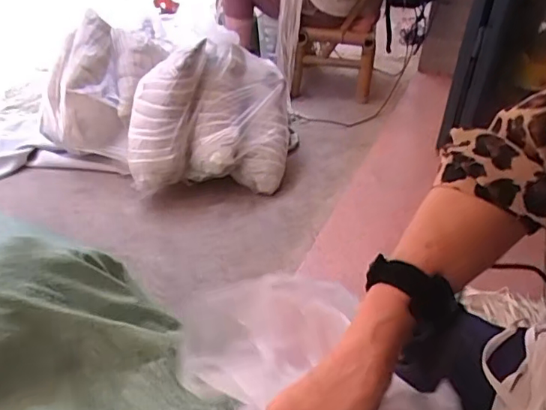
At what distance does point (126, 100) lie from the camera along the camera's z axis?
1514 mm

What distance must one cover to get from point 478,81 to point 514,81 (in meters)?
0.436

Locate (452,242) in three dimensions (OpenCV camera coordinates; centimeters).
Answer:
(12.4, 2.6, 37.0)

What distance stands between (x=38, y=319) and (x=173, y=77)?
791 mm

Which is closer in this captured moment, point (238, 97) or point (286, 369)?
point (286, 369)

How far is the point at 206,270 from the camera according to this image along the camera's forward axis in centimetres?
117.7

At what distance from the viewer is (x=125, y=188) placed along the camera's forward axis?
4.758 feet

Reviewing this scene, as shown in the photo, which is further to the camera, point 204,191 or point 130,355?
point 204,191

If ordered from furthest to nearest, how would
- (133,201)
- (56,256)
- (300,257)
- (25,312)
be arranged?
(133,201) > (300,257) > (56,256) > (25,312)

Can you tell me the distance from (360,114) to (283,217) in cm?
73.3

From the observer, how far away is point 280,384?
0.440 metres

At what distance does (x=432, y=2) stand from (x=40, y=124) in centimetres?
134.3

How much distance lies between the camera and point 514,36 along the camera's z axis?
166.1 cm

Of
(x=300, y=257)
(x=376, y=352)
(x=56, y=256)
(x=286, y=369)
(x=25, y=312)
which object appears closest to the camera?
(x=376, y=352)

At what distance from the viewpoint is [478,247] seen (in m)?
0.378

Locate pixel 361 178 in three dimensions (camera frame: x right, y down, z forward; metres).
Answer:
(0.247, -0.075, 1.512)

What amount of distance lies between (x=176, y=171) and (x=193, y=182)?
0.078 metres

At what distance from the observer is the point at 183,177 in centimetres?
139.4

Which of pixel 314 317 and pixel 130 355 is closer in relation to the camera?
pixel 314 317

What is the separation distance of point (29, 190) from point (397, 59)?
64.00 inches

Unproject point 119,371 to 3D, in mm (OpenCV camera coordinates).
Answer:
(-221, 239, 776)

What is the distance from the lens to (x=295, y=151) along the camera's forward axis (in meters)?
1.663

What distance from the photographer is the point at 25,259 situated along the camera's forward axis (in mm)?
750
